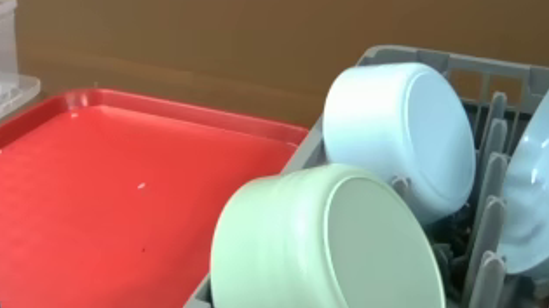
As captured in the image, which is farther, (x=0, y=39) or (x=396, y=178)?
(x=0, y=39)

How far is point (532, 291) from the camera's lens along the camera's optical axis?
33.6cm

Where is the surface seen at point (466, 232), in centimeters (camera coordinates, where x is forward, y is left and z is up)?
(38.7, -13.0, -5.3)

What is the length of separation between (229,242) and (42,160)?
31.5 centimetres

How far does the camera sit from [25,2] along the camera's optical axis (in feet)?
2.491

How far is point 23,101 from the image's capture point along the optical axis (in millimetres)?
601

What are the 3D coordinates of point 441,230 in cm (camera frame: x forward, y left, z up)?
(38.3, -11.2, -5.1)

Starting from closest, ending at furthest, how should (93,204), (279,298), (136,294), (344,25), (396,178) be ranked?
(279,298) → (396,178) → (136,294) → (93,204) → (344,25)

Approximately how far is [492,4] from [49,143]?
448 mm

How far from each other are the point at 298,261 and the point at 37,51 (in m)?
0.654

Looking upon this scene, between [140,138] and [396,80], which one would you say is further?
[140,138]

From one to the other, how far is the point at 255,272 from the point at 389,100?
151 millimetres

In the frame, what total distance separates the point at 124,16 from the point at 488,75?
0.455 m

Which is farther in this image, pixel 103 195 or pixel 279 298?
pixel 103 195

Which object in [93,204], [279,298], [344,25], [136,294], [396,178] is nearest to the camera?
[279,298]

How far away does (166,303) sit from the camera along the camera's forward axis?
35.3cm

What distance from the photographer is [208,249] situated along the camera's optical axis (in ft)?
1.301

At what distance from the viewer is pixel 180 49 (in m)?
0.705

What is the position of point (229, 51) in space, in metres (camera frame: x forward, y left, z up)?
(0.681, 0.055, 0.125)

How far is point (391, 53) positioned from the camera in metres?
0.494

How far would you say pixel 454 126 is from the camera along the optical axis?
0.368 m

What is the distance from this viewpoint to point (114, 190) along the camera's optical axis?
46.0 centimetres

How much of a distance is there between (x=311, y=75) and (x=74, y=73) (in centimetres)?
28.8
